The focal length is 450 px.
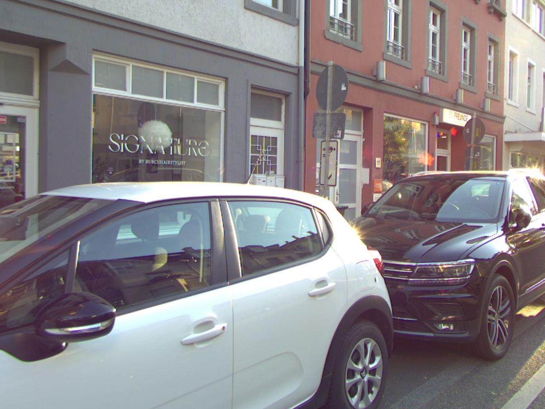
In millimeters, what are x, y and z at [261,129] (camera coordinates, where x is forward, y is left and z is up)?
(8458, 211, 1374)

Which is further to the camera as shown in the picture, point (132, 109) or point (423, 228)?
point (132, 109)

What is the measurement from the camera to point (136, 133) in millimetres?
6479

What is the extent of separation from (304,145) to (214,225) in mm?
5420

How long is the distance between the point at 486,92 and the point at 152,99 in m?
13.3

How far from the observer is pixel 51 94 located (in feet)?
18.5

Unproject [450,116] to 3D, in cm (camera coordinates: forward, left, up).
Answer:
(1357, -527, 254)

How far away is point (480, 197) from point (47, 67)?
20.5 feet

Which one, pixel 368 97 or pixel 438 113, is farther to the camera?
pixel 438 113

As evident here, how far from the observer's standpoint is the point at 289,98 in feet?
28.8

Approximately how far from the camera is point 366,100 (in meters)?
10.6

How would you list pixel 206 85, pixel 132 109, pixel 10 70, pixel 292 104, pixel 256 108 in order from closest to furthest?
pixel 10 70
pixel 206 85
pixel 292 104
pixel 256 108
pixel 132 109

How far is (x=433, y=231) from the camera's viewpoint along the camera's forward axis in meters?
4.13

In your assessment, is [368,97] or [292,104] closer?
[292,104]

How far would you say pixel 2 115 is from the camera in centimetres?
565

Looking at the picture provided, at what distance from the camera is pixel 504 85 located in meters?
17.3

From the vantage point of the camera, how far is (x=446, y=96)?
13458 millimetres

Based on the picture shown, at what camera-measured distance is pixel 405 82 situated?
39.1 feet

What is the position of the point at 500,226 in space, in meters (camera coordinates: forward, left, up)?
(4.25, -2.08, -0.19)

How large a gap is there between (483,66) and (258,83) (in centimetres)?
1111

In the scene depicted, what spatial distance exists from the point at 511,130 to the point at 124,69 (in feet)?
52.2

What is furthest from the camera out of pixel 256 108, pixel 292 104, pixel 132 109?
pixel 132 109

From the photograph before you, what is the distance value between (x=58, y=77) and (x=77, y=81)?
24cm
